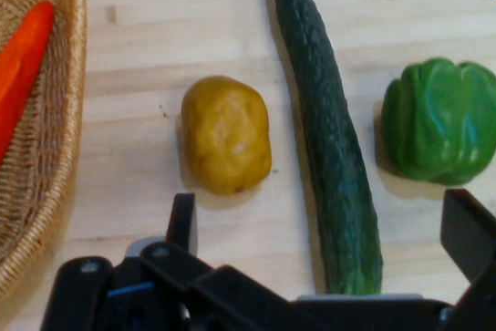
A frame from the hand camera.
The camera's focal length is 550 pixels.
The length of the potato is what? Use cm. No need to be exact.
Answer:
9 cm
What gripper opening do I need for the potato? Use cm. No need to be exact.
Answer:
6 cm
